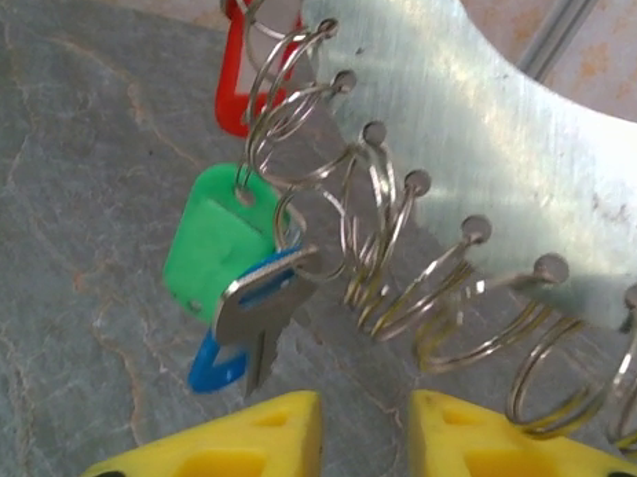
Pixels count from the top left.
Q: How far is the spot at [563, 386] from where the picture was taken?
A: 0.354m
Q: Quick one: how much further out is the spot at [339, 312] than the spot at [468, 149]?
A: 0.258m
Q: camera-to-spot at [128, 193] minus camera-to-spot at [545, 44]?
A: -0.420m
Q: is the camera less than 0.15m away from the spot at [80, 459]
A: no
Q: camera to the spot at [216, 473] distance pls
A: 0.075m
